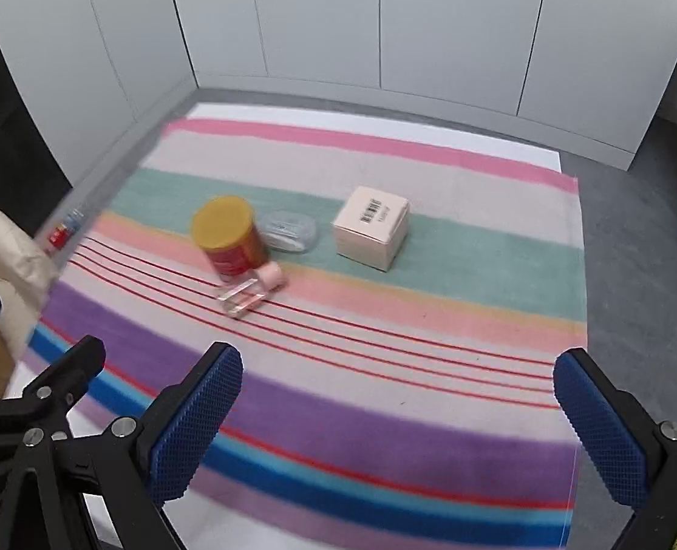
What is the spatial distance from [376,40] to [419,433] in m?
1.132

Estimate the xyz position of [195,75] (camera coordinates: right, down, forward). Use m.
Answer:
(-0.679, -0.866, 1.428)

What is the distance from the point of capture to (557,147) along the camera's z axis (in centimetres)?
102.4

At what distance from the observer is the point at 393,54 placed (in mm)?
1019

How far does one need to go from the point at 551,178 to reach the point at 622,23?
0.759 m

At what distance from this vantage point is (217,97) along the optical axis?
1.390 meters

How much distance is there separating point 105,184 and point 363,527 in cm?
141.0

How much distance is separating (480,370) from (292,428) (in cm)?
15.0

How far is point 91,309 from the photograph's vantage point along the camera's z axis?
33.9 centimetres

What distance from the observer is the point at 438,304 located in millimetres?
305

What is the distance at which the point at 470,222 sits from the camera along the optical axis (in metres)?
0.347

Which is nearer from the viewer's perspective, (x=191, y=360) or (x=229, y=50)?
(x=191, y=360)

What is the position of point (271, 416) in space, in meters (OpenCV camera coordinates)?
(-0.053, 0.108, 0.271)

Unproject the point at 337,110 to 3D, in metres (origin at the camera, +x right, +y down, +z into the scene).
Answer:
(-0.014, -0.577, 1.231)

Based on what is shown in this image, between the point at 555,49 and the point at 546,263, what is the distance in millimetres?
859

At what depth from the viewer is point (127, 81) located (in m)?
1.123

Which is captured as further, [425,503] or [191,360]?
[191,360]

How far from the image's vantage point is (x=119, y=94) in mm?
1121

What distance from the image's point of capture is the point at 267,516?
9.02 inches

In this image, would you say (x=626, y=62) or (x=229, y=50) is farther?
(x=229, y=50)

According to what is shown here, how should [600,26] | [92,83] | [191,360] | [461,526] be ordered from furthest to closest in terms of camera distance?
[92,83], [600,26], [191,360], [461,526]

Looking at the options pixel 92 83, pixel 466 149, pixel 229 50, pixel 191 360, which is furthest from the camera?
pixel 229 50

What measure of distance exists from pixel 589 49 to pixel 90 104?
63.44 inches
